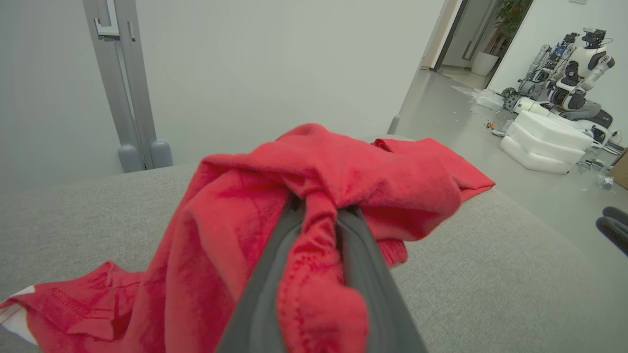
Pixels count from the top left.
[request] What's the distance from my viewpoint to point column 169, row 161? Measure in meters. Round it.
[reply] 0.63 m
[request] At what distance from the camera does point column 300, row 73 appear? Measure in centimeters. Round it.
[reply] 70 cm
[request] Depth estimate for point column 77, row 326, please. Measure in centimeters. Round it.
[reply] 15 cm
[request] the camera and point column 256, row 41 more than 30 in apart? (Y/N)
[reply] N
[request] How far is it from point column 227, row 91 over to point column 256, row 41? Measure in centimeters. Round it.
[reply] 15 cm
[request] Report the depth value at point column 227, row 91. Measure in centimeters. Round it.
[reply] 62 cm
